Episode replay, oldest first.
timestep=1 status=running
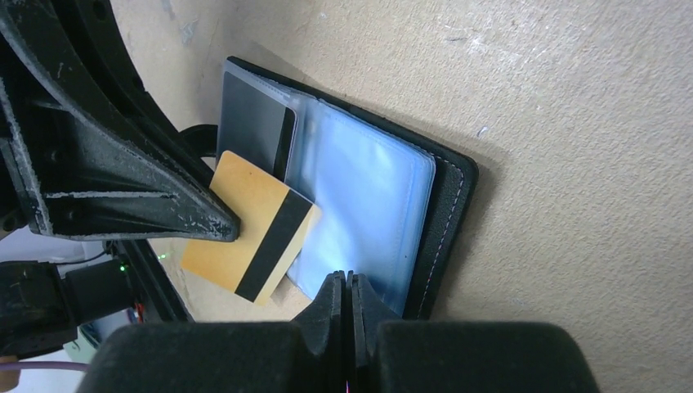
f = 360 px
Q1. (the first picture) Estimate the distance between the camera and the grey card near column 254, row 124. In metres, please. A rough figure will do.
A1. 0.17 metres.

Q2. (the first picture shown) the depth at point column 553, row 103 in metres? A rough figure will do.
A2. 0.10 metres.

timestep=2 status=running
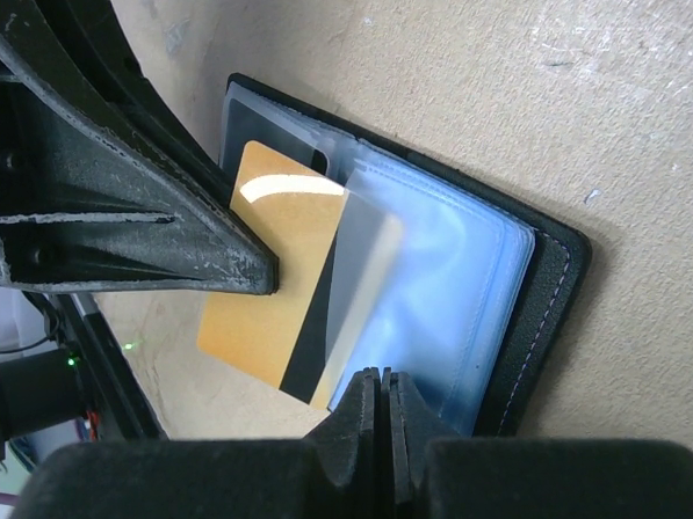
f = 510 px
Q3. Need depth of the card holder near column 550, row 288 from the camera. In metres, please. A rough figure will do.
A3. 0.11 metres.

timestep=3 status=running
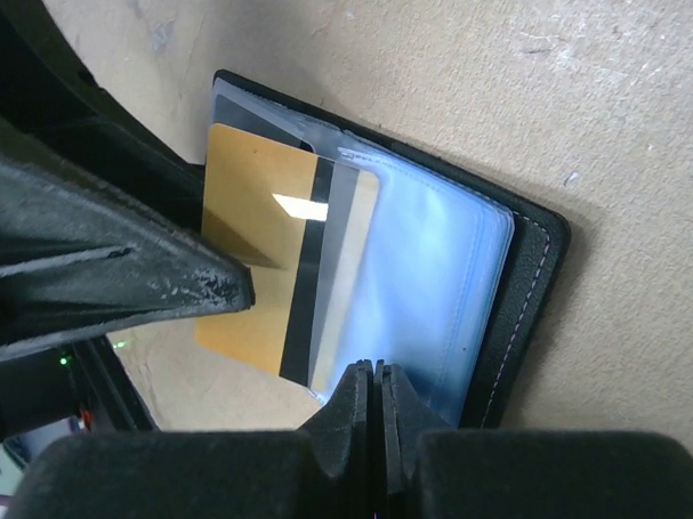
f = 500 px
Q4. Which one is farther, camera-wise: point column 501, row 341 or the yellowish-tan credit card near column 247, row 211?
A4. The yellowish-tan credit card near column 247, row 211.

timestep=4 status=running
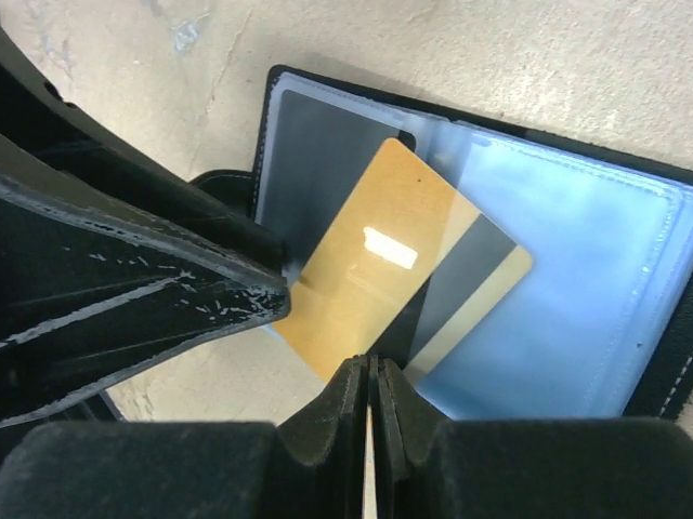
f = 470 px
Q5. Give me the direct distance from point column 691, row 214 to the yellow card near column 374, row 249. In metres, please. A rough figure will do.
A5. 0.08 metres.

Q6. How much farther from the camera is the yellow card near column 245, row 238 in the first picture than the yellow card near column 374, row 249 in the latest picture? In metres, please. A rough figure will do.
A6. 0.03 metres.

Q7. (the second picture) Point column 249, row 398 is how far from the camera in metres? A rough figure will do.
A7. 0.25 metres.

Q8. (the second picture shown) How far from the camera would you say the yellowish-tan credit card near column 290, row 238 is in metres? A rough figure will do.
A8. 0.16 metres.

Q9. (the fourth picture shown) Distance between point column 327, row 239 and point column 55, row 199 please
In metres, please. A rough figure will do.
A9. 0.08 metres.

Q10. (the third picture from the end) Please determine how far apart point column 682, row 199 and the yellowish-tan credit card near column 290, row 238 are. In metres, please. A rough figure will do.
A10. 0.11 metres.

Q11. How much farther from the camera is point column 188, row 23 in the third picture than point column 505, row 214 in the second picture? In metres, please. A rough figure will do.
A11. 0.11 metres.

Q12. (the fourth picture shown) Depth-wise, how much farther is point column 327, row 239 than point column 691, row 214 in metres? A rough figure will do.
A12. 0.06 metres.

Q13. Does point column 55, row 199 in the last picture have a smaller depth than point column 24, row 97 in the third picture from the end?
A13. Yes.

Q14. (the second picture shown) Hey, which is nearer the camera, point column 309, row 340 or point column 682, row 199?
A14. Point column 682, row 199.

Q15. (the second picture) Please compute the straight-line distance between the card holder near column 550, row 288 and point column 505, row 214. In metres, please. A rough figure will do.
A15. 0.02 metres.

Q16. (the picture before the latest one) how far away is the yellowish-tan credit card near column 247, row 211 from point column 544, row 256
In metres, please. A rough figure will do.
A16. 0.09 metres.

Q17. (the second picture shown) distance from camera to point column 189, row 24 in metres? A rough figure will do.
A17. 0.23 metres.

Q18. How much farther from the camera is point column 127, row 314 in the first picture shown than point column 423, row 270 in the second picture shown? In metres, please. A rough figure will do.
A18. 0.34 metres.

